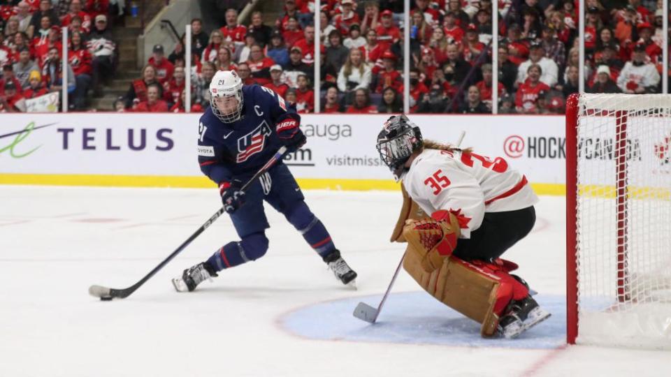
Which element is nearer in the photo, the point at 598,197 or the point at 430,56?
the point at 598,197

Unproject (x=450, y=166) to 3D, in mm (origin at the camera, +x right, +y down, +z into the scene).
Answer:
(367, -70, 6453)

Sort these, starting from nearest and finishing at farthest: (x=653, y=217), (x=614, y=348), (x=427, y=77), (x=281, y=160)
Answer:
(x=614, y=348), (x=653, y=217), (x=281, y=160), (x=427, y=77)

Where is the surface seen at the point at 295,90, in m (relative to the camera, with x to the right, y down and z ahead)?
(-0.37, -0.90, 18.56)

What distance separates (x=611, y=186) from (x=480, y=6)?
10374 millimetres

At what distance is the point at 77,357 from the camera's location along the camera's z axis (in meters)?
6.19

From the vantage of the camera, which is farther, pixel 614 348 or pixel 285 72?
pixel 285 72

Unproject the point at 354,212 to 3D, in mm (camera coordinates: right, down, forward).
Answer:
(141, 177, 14867)

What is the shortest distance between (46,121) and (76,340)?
1329 cm

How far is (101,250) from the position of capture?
11.3 m

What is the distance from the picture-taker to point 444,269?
6605 mm

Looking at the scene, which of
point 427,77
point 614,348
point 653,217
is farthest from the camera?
point 427,77

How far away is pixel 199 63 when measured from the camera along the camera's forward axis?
19.0 meters

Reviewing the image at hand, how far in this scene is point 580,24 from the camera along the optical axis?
16766 mm

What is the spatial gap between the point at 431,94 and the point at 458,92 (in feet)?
1.01

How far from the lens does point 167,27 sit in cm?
2037

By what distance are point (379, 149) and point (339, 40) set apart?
11.8 metres

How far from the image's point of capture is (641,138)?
7.02 m

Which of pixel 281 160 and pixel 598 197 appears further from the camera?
pixel 281 160

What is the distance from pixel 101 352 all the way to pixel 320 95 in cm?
1211

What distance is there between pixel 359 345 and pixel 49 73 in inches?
551

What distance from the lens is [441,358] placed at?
19.7ft

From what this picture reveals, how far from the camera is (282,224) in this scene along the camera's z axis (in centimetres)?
1367
